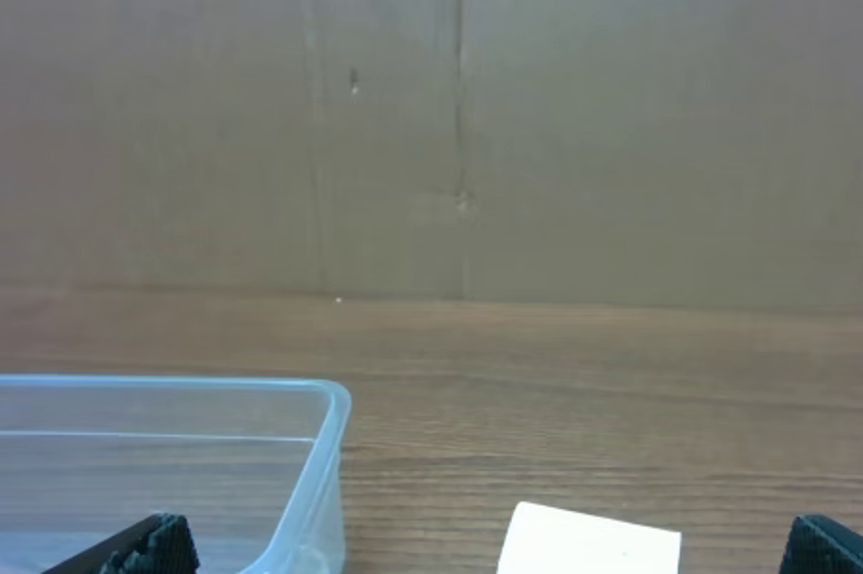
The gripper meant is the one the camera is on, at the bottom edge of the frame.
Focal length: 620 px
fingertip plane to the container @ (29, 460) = 23.1 cm
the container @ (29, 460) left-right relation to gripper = left
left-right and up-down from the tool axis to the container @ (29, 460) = left 27.5 cm, down 16.0 cm
